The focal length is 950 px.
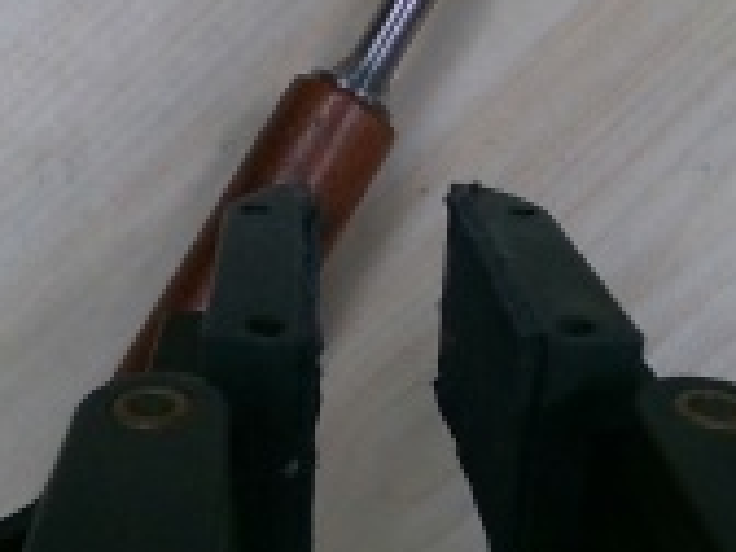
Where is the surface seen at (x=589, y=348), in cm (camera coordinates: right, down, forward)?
(1.8, 0.6, 7.9)

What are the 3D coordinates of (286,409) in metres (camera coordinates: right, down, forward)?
(-0.007, 0.011, 0.078)

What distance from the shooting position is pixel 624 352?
79 millimetres

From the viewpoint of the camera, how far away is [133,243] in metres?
0.148

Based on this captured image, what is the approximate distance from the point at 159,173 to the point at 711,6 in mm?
91

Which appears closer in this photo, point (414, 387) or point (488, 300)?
point (488, 300)

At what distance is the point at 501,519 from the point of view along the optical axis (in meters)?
0.087

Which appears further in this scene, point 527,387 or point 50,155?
point 50,155

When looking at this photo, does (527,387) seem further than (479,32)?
No

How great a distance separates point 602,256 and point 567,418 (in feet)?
0.242

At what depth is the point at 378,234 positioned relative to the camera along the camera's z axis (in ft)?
0.490

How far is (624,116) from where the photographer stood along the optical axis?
0.497 ft

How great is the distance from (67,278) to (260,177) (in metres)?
0.038

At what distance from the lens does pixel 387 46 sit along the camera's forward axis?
14.6 centimetres

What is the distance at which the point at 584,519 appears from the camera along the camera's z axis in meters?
0.084

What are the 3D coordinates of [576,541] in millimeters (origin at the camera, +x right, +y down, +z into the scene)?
(18, 23, 84)

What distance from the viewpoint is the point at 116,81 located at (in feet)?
0.487

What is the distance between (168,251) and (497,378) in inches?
2.99

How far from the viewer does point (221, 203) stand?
144 mm
